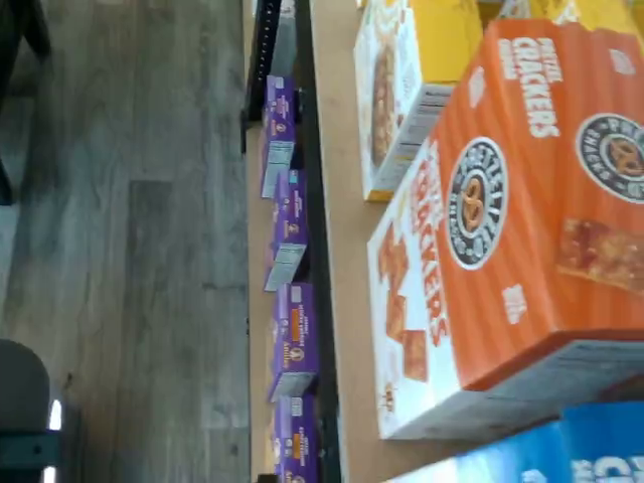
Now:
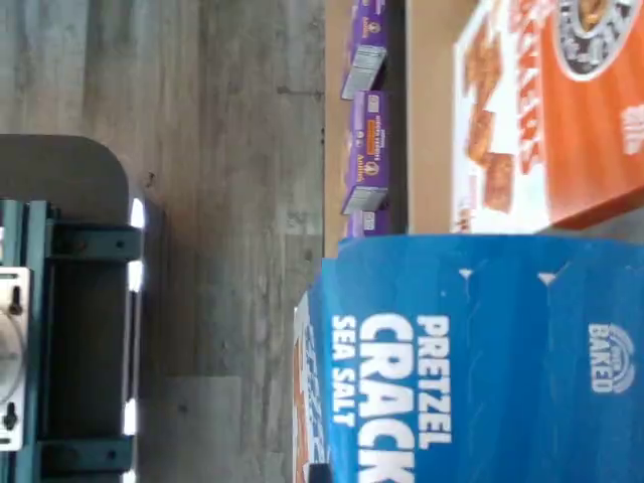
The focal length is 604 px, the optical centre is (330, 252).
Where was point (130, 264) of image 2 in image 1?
[45, 471]
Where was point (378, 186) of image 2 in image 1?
[304, 371]
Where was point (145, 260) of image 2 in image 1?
[60, 466]
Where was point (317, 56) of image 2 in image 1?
[240, 255]
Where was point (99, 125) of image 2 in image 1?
[19, 327]
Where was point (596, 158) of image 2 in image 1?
[489, 329]
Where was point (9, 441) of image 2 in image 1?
out of view
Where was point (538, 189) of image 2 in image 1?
[448, 359]
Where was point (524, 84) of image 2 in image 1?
[428, 272]
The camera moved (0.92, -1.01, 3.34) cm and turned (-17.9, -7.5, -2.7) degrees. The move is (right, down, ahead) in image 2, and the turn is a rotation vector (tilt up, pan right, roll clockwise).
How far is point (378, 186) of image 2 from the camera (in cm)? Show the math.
In image 1: (304, 371)
Lens distortion: small
Without the rotation = (304, 371) rotated by (17.9, 7.5, 2.7) degrees = (383, 181)
Disparity in x = 383 - 378 = 5 px, too small to triangulate
Depth by eye: about 82.1 cm
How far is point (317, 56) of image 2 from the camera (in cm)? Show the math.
In image 1: (240, 255)
Lens distortion: small
Without the rotation = (240, 255) rotated by (17.9, 7.5, 2.7) degrees = (322, 58)
Disparity in x = 322 - 317 = 5 px, too small to triangulate
Depth by eye: about 112.3 cm
